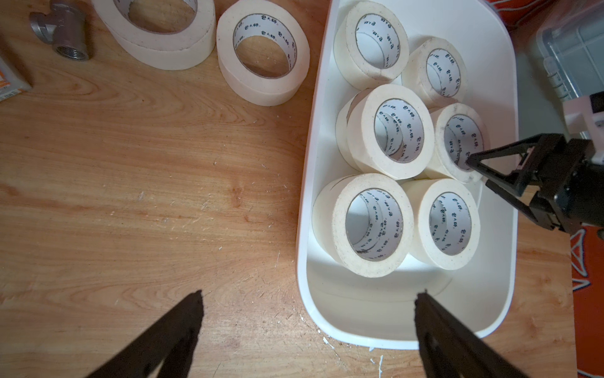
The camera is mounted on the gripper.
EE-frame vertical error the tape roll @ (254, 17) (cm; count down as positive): -14.2
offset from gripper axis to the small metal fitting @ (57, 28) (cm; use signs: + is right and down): -24.6, -12.2
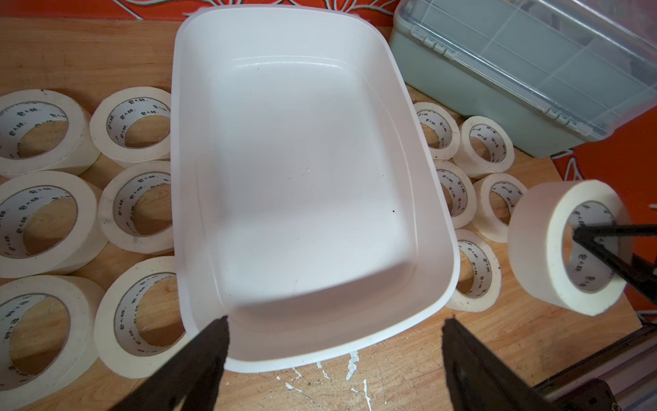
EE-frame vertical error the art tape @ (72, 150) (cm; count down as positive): -0.7
